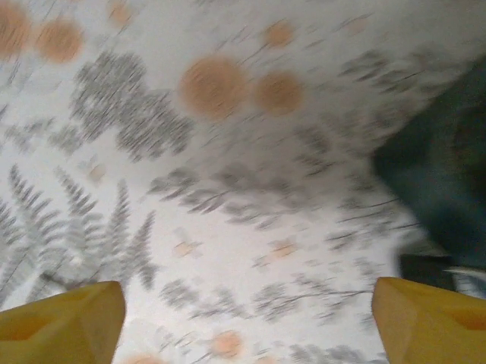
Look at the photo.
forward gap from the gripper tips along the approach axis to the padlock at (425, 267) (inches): 2
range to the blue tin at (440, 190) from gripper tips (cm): 9
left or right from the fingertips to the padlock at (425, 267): right
